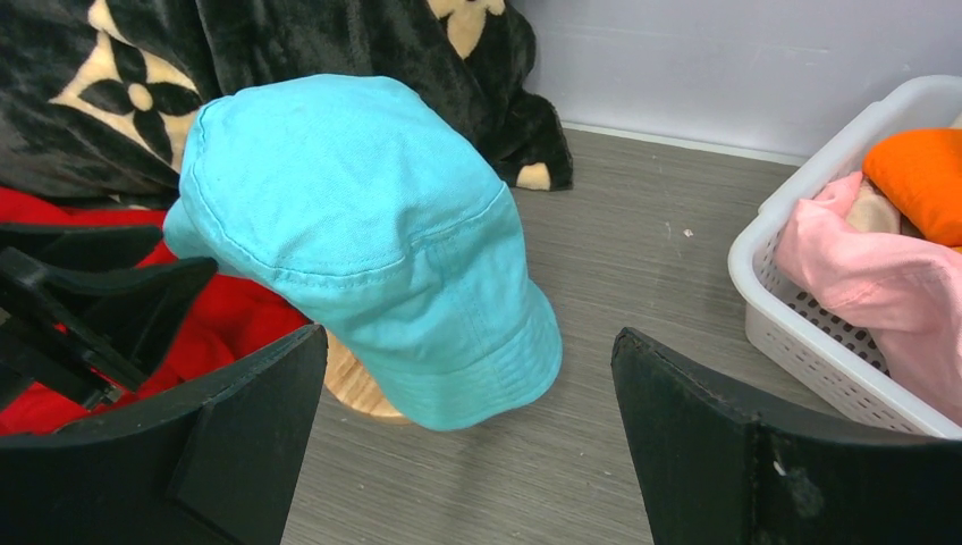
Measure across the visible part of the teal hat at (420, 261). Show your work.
Actual size ~ 24.4 cm
Edge pixels: (202, 108), (560, 360)
Size in pixels = sqrt((560 - 202)**2 + (360 - 108)**2) = 438 px
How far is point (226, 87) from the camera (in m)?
0.368
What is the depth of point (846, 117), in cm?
44.2
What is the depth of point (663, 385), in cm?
11.0
